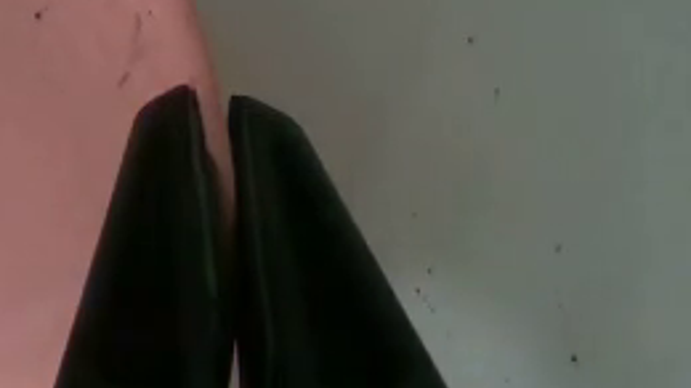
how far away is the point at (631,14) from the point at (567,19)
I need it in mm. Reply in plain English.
The point at (631,14) lies at a distance from the point at (567,19) of about 13 millimetres.
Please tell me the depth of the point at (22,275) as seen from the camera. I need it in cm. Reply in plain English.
The z-distance from the camera to the point at (22,275) is 15.1 centimetres.
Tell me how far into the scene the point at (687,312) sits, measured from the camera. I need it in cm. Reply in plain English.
The range from the camera to the point at (687,312) is 16.4 centimetres.
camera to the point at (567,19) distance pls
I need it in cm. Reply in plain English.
Looking through the camera, the point at (567,19) is about 19.3 centimetres away.
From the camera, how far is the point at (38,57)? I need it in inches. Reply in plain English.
The z-distance from the camera to the point at (38,57) is 5.8 inches.
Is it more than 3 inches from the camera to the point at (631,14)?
Yes
